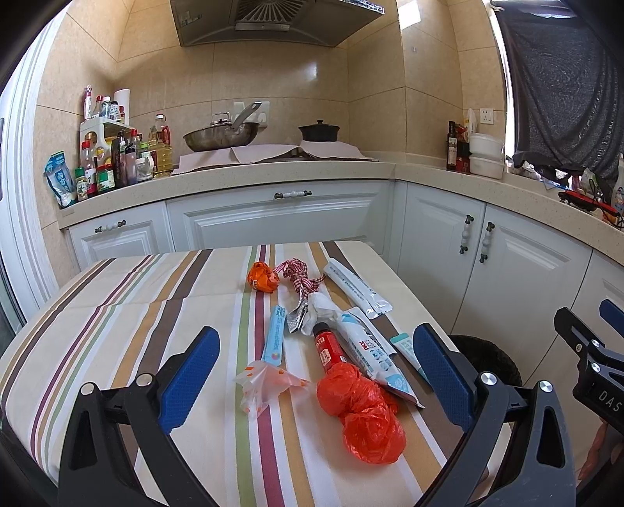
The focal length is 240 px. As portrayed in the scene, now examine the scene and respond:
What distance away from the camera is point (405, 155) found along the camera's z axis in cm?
90.4

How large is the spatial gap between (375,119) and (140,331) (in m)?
1.233

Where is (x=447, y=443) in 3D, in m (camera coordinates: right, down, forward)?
(0.111, 0.152, 0.134)

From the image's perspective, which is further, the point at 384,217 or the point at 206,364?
the point at 384,217

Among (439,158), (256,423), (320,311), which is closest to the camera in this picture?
(256,423)

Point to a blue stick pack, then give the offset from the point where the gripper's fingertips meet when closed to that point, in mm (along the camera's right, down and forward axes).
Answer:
(275, 335), offset (-46, 49, 131)

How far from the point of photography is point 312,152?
75.4cm

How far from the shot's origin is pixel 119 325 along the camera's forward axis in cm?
26.0

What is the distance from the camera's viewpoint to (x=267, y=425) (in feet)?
0.543

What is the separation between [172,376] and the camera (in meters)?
0.069

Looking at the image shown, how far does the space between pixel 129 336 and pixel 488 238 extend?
2.609ft

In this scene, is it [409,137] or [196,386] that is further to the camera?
[409,137]

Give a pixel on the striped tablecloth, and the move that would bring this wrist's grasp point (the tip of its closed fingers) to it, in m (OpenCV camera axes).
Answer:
(117, 312), offset (-0.327, 0.047, 0.157)

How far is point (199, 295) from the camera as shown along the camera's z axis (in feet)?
1.146

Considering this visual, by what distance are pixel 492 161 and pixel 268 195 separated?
3.099ft

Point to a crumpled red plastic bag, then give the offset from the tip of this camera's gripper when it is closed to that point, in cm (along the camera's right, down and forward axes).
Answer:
(362, 409), offset (3.4, 7.1, 1.5)

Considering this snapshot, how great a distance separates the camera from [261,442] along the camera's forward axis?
150 mm

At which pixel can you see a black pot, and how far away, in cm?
(319, 130), 92.3 cm

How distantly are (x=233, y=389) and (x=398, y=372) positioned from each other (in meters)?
0.156

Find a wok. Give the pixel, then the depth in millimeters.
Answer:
(220,136), 731 millimeters

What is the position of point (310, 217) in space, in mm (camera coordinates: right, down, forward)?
(-18, -149, 787)

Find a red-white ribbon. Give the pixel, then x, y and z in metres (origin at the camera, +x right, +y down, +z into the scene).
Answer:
(298, 275), at (-0.026, 0.019, 0.364)

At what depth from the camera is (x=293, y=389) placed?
20.4 cm
